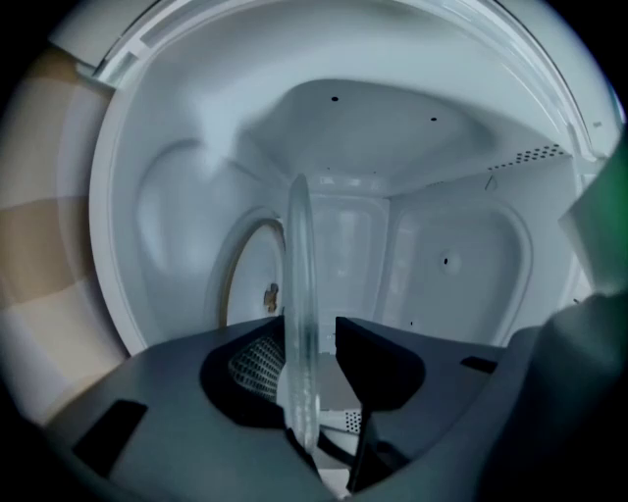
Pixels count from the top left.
does the camera sit more than 70cm from pixel (342, 275)
A: No
B: Yes
Answer:
A
How much farther away does pixel (363, 170) sit than pixel (259, 274)?
A: 4.5cm
B: 3.2cm
Answer:
B
Compared with pixel (392, 170), is pixel (364, 177) farther from the camera?
A: No
B: Yes
Answer:
B
